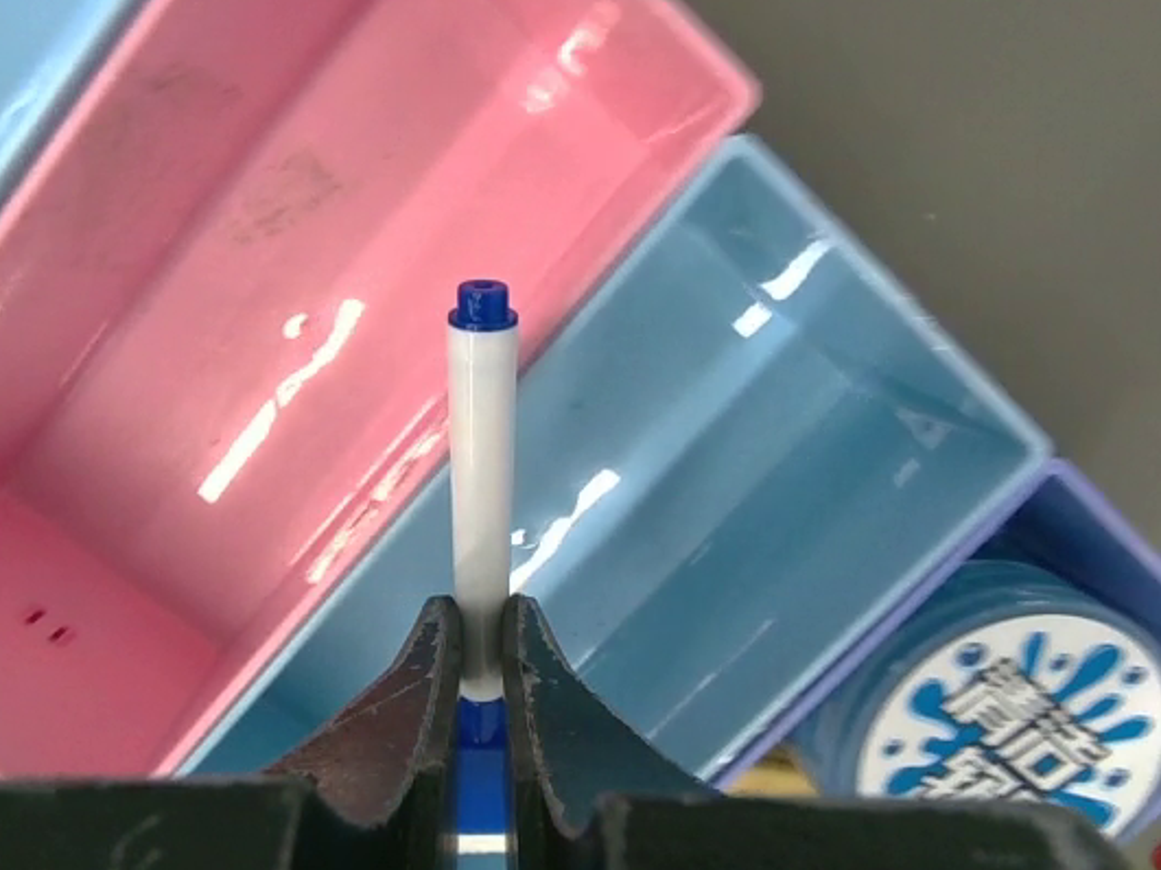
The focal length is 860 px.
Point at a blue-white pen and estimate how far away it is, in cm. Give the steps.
Location: (482, 339)
Endpoints: (483, 280), (483, 700)
Size in pixels = 700 - 280 = 420 px
Physical size: about 5.9 cm
Depth = focal length * physical size / size in pixels = 860 * 5.9 / 420 = 12.1 cm
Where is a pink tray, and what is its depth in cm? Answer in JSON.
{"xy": [162, 414], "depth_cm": 20.2}
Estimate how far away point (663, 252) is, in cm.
19.4
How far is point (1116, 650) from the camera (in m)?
0.15
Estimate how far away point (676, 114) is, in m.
0.15
